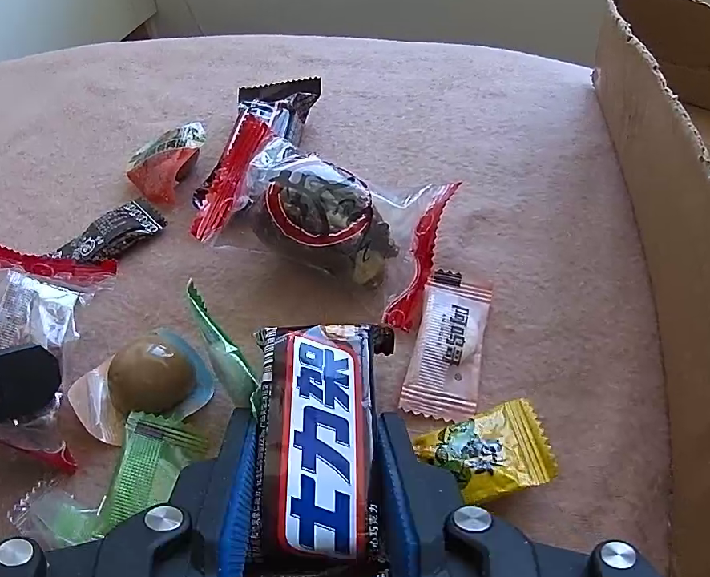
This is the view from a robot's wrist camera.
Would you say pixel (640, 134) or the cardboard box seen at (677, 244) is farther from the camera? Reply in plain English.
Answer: My answer is pixel (640, 134).
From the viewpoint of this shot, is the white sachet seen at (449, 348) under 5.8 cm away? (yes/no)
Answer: no
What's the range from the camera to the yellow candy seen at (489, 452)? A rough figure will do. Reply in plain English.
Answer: I'd estimate 12 cm.
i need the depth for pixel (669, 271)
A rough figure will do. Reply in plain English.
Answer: It's roughly 13 cm from the lens.
